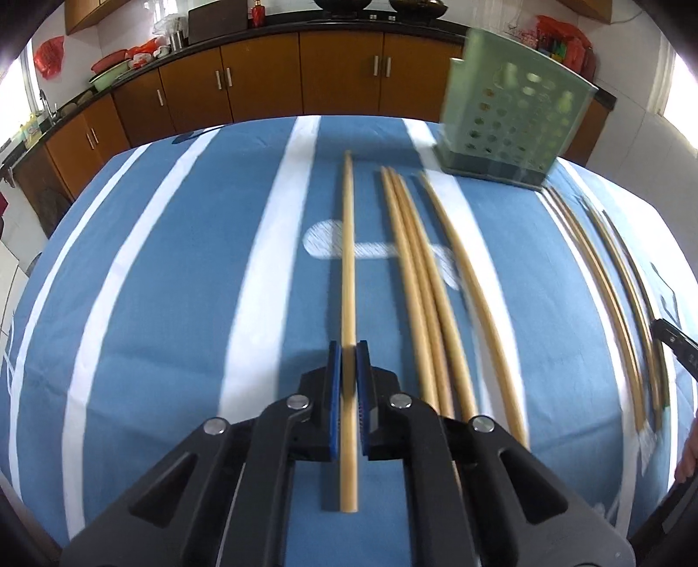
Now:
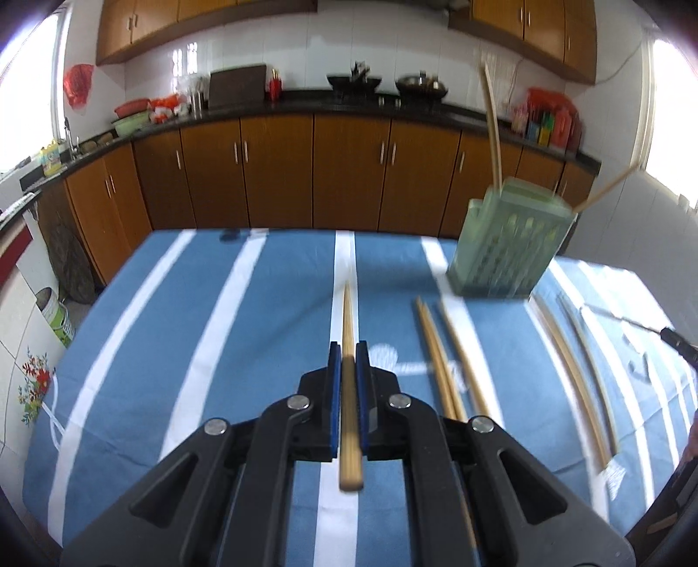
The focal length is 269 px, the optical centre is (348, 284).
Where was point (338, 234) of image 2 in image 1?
[301, 118]
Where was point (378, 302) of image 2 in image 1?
[334, 171]
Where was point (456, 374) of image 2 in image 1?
[443, 263]
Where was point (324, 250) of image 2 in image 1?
[280, 131]
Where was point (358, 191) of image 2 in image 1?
[352, 105]
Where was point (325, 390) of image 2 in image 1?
on the gripper
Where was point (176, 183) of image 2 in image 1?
[160, 121]
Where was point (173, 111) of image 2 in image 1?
[153, 55]
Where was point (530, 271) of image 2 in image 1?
[541, 149]
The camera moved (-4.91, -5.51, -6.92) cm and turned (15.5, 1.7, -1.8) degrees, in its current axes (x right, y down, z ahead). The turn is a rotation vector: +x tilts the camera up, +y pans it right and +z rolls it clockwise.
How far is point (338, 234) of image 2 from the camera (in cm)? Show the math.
Same point in image 1: (301, 118)
Lens distortion: too large to triangulate
Depth ≈ 40.9 cm
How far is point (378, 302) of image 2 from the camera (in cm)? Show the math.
Same point in image 1: (334, 171)
Lens distortion: too large to triangulate
Depth ≈ 30.6 cm
